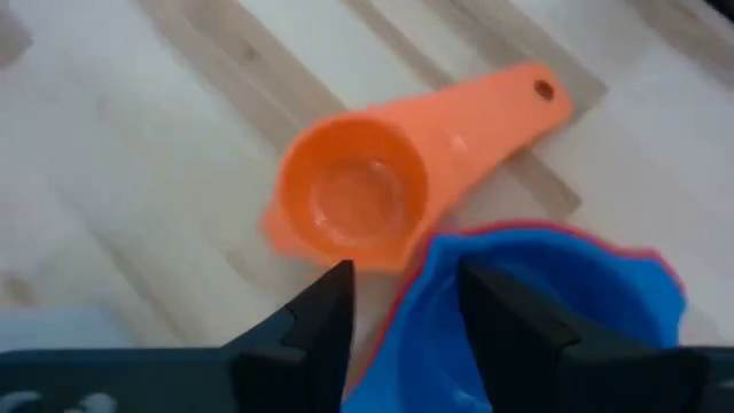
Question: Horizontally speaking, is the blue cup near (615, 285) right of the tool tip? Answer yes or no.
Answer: Yes

